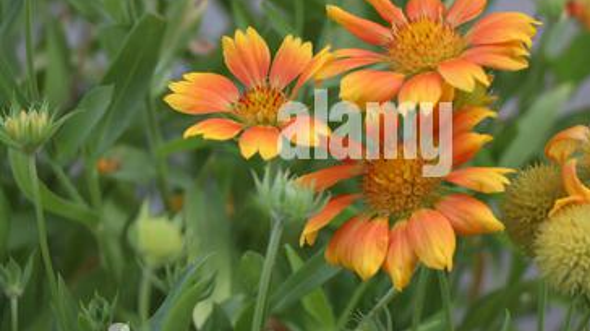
> In three-dimensional space, how far apart are the gaillardia blanket flower near (428, 44) and the pollen covered disc florets near (582, 250)?
A) 7.0 in B) 3.2 in
B)
> Taking the gaillardia blanket flower near (428, 44) as the reference, how far behind it is the point at (532, 120) in depth?
A) 9.8 in B) 6.8 in
B)
> Which is closer: the green flower bud near (286, 197), the green leaf near (130, 78)?
A) the green flower bud B) the green leaf
A)
